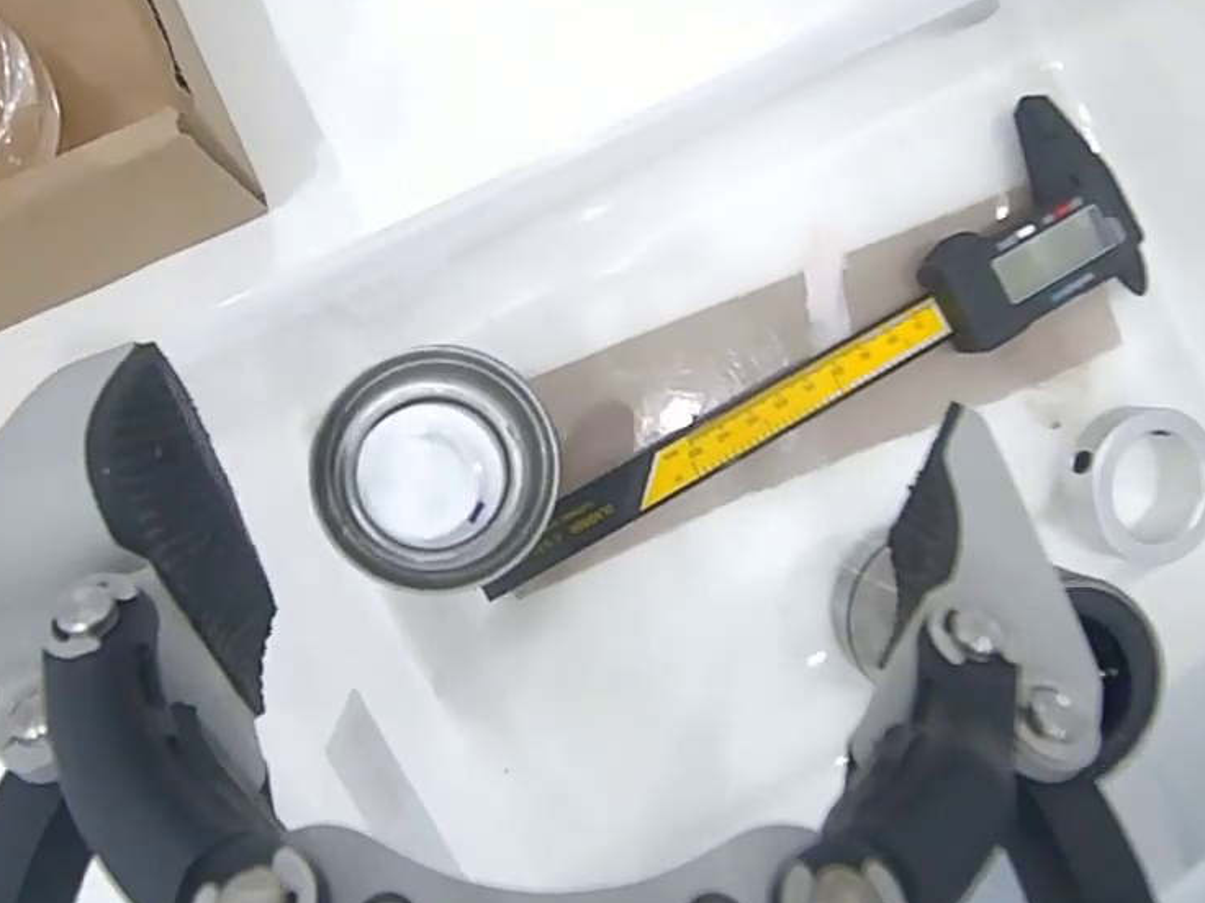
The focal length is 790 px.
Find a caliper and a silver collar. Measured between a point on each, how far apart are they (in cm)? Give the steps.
Caliper: pixel (866, 363), depth ≈ 23.6 cm
Silver collar: pixel (1105, 496), depth ≈ 23.8 cm
Gap in the image plane ≈ 8.7 cm
Depth gap = 23.8 − 23.6 = 0.2 cm
Distance = √(gap in the image plane² + depth gap²) = √(8.7² + 0.2²) = 8.7 cm
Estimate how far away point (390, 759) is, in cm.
22.5
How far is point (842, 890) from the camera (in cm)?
6.0
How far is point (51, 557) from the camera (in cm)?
8.9
